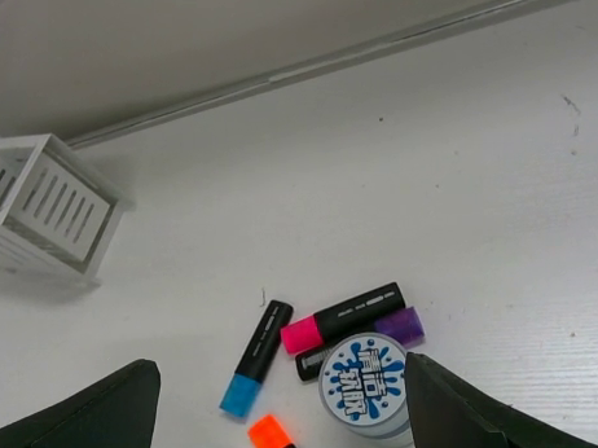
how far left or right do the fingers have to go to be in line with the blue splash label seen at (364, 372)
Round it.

Roughly 5 centimetres right for the blue splash label seen at (364, 372).

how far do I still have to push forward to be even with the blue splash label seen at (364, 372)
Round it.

9 centimetres.

